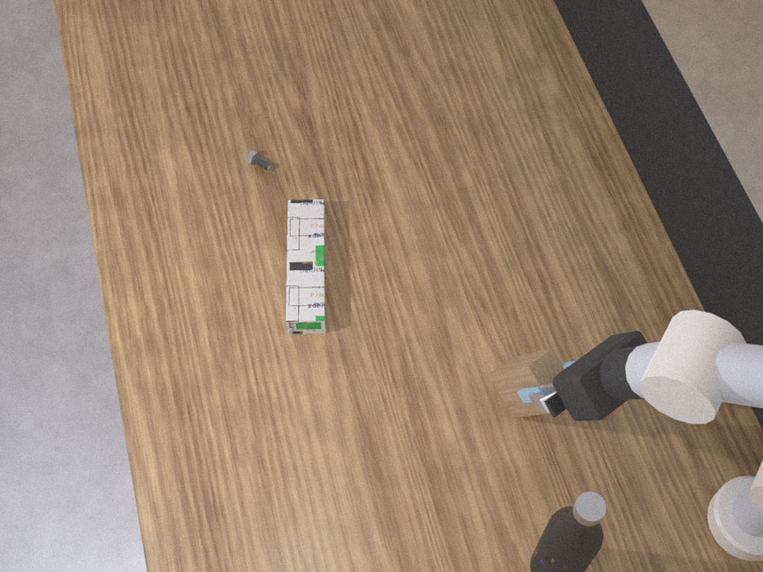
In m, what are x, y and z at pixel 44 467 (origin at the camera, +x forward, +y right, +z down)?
(1.909, -0.619, 0.333)

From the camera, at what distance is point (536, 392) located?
118.4 cm

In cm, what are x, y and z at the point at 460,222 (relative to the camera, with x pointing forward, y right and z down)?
(146.1, 11.1, -9.0)

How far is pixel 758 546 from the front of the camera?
1201 mm

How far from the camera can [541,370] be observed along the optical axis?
1.221m

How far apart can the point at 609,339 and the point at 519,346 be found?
0.242 m

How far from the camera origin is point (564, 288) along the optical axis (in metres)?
1.409

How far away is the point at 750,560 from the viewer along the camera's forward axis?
4.009 ft

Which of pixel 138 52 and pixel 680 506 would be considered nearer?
pixel 680 506

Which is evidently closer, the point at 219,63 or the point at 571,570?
the point at 571,570

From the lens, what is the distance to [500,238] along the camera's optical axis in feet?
4.751

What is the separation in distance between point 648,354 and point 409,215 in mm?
539

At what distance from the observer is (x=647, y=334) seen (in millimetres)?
1376

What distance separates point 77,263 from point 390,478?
1097mm

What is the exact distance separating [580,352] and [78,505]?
1.004 metres

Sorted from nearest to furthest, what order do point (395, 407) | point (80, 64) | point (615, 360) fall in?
point (615, 360) < point (395, 407) < point (80, 64)

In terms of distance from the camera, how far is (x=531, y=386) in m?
1.232

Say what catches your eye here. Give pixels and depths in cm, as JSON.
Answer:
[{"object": "box", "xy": [305, 267], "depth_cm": 138.0}, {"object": "block", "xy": [524, 377], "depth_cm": 123.5}]
